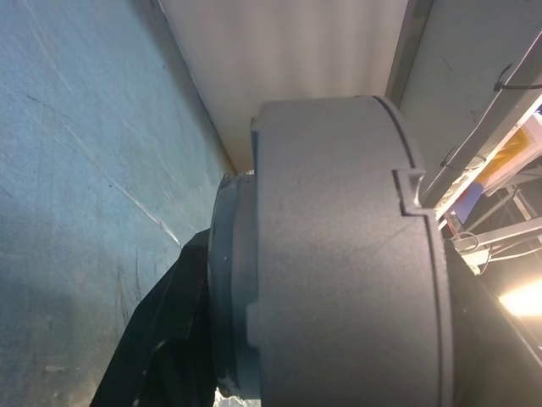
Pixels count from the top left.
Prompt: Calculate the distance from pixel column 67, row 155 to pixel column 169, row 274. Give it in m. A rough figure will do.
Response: 0.13 m

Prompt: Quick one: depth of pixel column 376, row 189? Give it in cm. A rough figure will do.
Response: Looks like 6 cm.

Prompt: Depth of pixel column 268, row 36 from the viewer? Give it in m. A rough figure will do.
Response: Close to 0.62 m.

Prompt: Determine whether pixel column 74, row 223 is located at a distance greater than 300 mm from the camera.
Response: no

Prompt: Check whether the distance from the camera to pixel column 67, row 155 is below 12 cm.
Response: no

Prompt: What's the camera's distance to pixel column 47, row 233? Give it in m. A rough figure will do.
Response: Close to 0.13 m.

